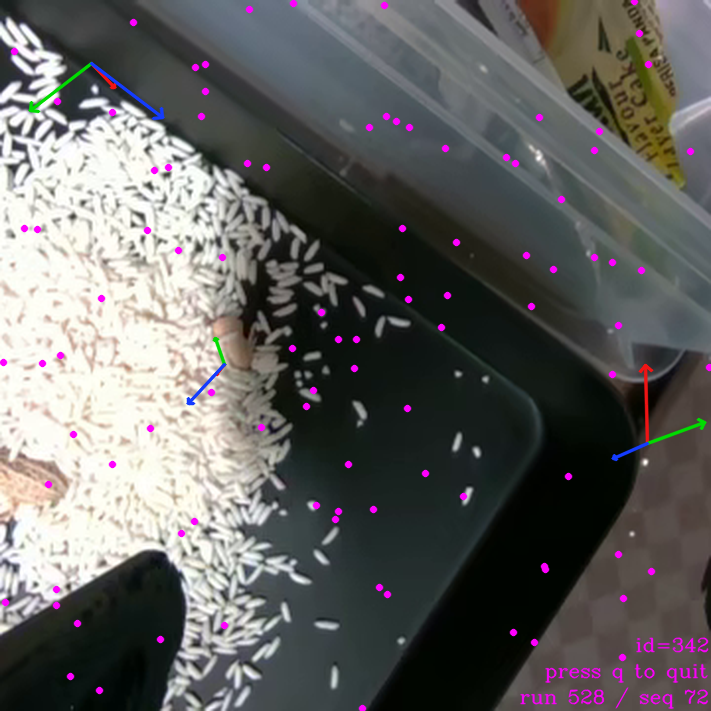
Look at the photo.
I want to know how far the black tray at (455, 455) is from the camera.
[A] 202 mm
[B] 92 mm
A
